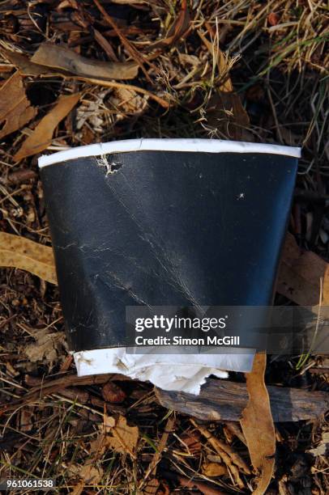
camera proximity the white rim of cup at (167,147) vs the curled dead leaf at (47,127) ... The white rim of cup.
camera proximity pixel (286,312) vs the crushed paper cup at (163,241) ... The crushed paper cup at (163,241).
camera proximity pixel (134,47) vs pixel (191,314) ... Pixel (191,314).
